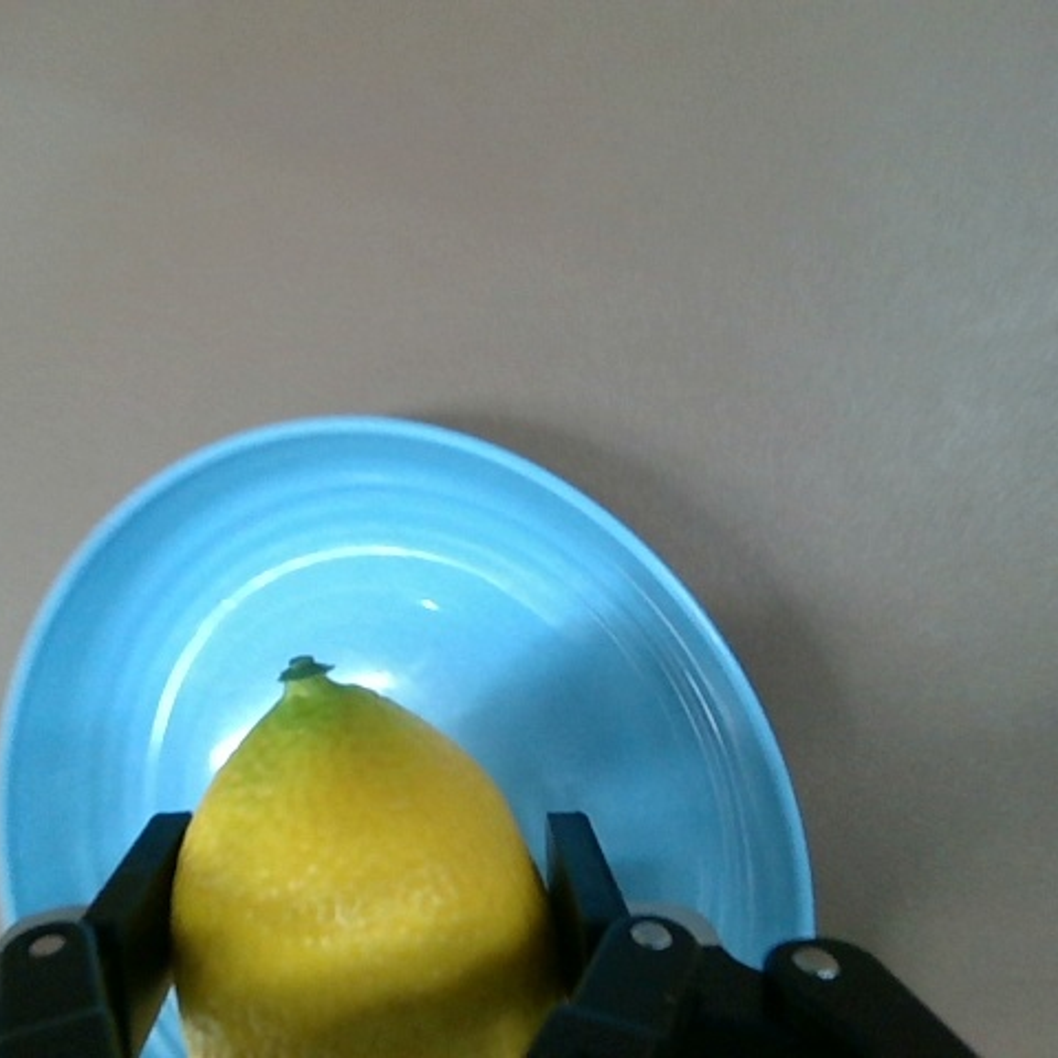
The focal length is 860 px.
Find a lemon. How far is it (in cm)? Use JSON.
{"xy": [362, 913], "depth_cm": 12.1}
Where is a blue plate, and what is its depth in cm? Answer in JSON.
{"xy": [391, 549], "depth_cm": 19.5}
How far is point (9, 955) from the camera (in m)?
0.108
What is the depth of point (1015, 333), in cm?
16.1
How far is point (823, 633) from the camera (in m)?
0.172
